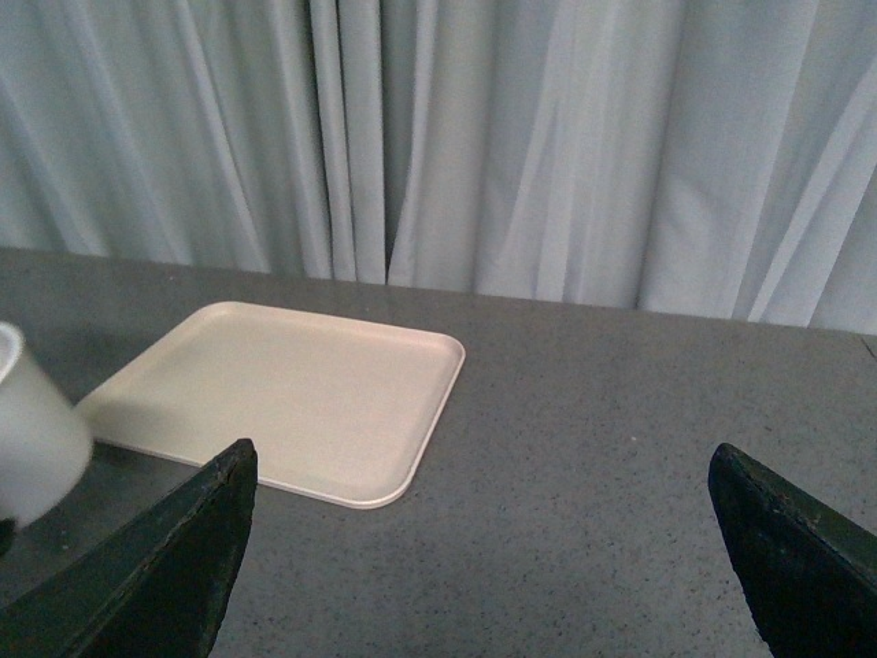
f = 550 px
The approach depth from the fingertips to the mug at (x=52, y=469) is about 155 millimeters.
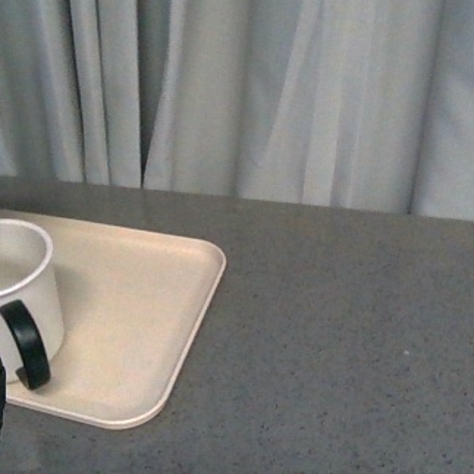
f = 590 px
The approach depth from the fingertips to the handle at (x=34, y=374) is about 208 millimeters.
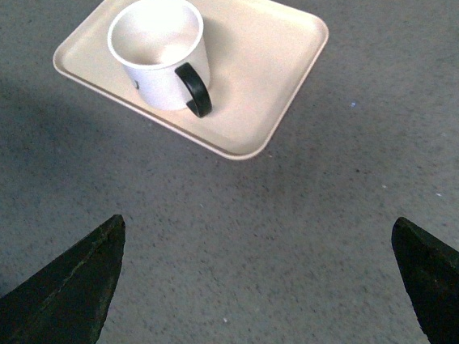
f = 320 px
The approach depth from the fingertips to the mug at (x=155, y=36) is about 305 millimeters.
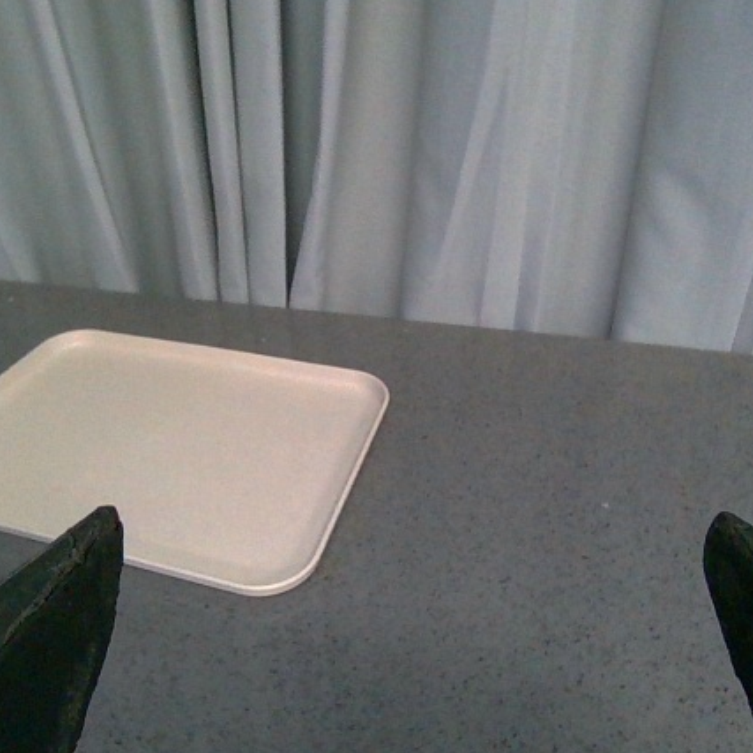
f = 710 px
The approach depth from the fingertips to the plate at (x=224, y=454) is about 324 millimeters.
